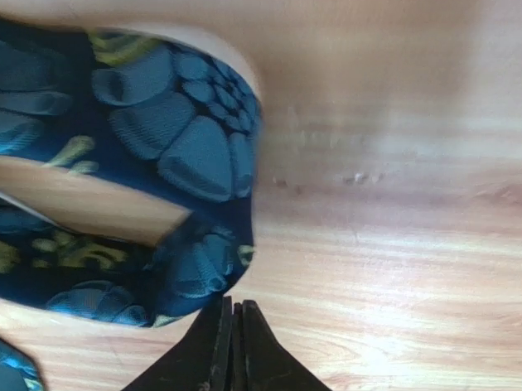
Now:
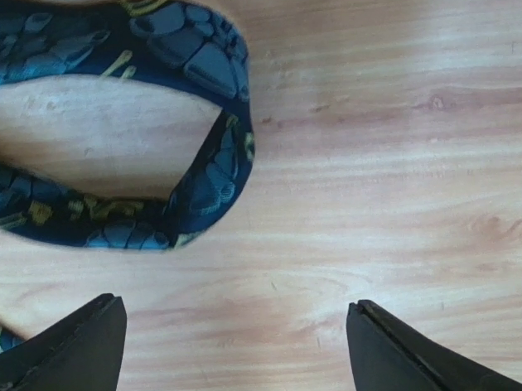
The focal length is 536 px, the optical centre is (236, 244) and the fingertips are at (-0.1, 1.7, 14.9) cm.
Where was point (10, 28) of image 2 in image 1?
out of view
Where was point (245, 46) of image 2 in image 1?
[258, 107]
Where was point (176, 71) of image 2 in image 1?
[148, 167]
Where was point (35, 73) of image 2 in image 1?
out of view
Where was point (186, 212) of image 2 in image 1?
[169, 290]
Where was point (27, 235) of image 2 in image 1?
out of view
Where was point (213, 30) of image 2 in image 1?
[211, 93]
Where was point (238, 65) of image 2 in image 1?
[241, 143]
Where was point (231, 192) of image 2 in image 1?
[222, 286]
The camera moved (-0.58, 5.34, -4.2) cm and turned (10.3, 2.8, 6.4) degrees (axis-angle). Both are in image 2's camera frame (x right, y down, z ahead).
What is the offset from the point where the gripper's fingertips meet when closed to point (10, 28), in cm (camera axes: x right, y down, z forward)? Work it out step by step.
Same point in image 1: out of view, so can't triangulate
Estimated depth ≈ 16.4 cm
Right of the camera = (x - centre x) · depth / focal length = (10 - 236) · 16.4 / 536 = -6.9 cm
Down from the camera = (y - centre y) · depth / focal length = (28 - 244) · 16.4 / 536 = -6.6 cm
From the fingertips = (right, down, depth) - fingertips = (-6.9, -6.6, 16.4) - (-0.1, 1.7, 14.9) = (-6.8, -8.3, 1.5) cm
Between the fingers? no
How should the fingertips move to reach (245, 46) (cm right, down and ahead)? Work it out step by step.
Same point in image 1: (258, 107)
Lens distortion: small
Corrected for the turn = (258, 107) rotated by (-10.3, -2.8, -6.4) degrees = (222, 206)
Disparity in y = 206 - 46 = 160 px
Pixels from centre = 206 - 244 = -38 px
Depth = (focal length · move down - pixels from centre · move ahead) / disparity = (536 · 5.34 - (-38) · (-4.2)) / 160 = (2862.24 - 159.6) / 160 = 2702.64 / 160 = 16.9 cm
Right of the camera = (x - centre x) · depth / focal length = (245 - 236) · 16.9 / 536 = 0.3 cm
Down from the camera = (y - centre y) · depth / focal length = (46 - 244) · 16.9 / 536 = -6.2 cm
From the fingertips = (right, down, depth) - fingertips = (0.3, -6.2, 16.9) - (-0.1, 1.7, 14.9) = (0.4, -7.9, 2.0) cm
Between the fingers? no
